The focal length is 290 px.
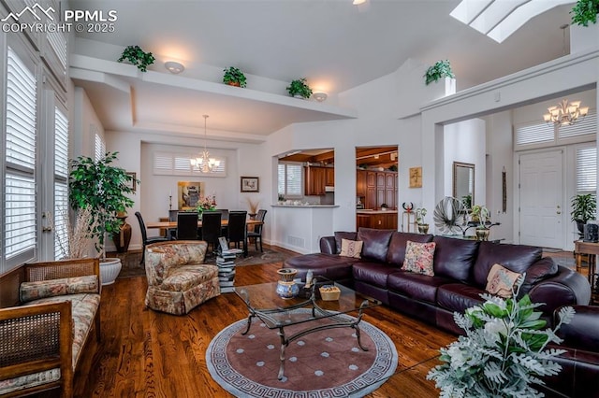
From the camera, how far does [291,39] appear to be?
16.5 ft

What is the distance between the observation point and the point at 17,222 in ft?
7.27

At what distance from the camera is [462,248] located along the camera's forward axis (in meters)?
3.11

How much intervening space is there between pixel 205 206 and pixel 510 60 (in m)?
6.85

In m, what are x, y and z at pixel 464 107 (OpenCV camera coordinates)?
(2.64, -1.46, 4.69)

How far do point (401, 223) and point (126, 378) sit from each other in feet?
16.6

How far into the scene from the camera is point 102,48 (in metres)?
4.46

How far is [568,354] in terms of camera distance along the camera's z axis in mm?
1324

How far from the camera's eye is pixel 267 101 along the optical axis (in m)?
5.36

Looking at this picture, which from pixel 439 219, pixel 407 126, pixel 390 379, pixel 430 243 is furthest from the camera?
pixel 407 126

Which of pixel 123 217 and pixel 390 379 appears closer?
pixel 390 379

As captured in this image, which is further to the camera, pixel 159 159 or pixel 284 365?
pixel 159 159

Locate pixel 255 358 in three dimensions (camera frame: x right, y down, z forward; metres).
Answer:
(-0.34, 1.24, 2.27)

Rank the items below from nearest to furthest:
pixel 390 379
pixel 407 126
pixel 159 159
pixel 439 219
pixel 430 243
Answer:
pixel 390 379
pixel 430 243
pixel 439 219
pixel 407 126
pixel 159 159

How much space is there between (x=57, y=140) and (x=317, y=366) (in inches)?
143

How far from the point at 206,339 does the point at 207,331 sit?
18 centimetres

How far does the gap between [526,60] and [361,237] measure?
5.17m

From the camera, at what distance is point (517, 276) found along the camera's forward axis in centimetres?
241

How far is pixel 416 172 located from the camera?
5.59m

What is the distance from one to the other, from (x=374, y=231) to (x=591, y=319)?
106 inches

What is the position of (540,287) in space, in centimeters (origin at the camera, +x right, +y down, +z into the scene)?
(176, 64, 214)

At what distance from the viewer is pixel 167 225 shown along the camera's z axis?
5.44m

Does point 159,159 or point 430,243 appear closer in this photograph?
point 430,243
